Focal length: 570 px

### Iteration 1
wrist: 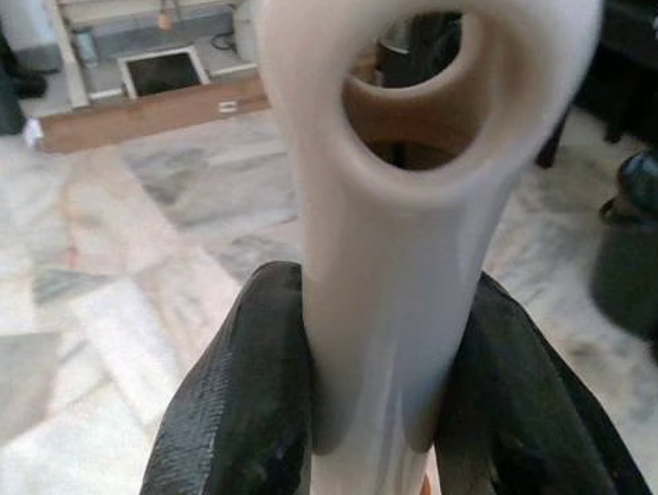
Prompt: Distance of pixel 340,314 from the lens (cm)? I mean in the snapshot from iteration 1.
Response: 6.5 centimeters.


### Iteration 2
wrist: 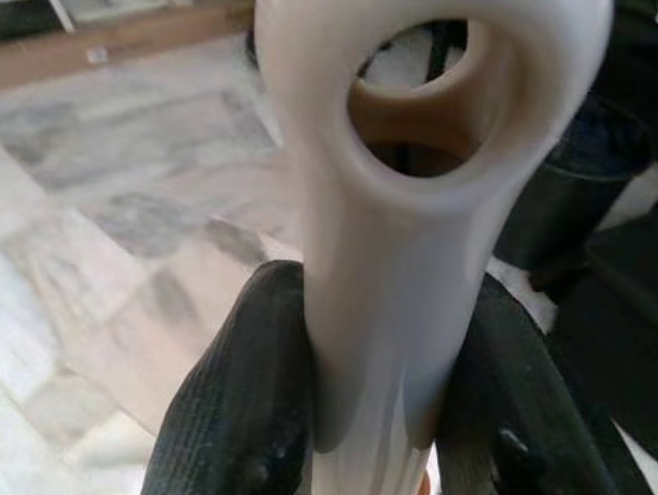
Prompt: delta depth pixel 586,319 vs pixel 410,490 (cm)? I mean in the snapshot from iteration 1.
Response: 106.3 centimeters.

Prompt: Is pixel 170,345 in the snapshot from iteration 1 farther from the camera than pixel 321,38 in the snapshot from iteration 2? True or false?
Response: True.

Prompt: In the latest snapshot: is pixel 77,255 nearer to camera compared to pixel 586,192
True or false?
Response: False.

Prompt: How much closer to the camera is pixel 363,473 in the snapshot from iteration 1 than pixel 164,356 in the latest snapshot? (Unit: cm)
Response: 90.6 centimeters.

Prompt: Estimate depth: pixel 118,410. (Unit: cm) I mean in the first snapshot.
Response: 100.5 centimeters.

